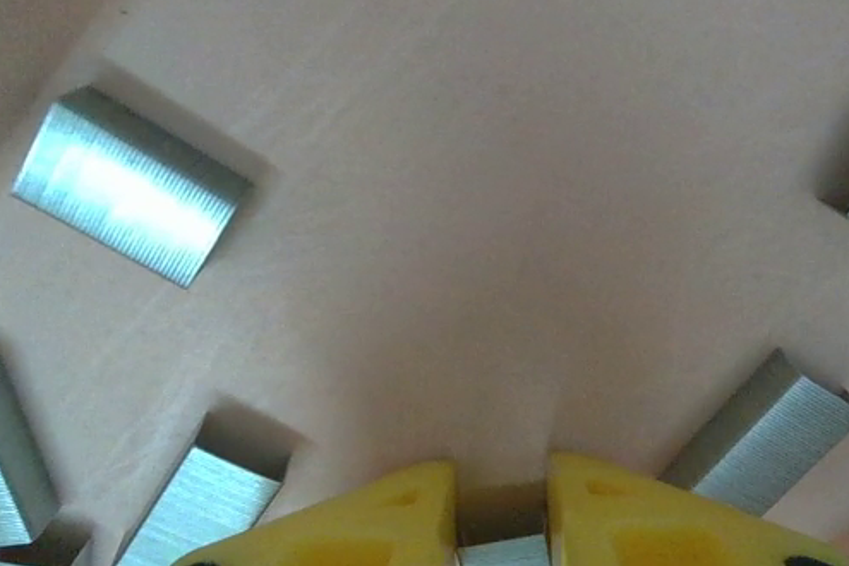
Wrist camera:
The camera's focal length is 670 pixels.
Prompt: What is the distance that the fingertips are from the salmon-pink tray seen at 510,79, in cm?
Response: 5.6 cm

